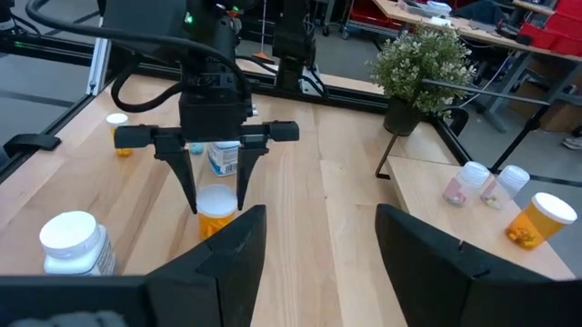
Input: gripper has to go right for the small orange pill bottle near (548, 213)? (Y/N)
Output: Y
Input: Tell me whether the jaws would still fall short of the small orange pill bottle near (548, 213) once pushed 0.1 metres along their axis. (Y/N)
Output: Y
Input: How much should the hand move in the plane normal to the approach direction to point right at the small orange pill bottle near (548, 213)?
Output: right by 0.293 metres, then down by 0.120 metres
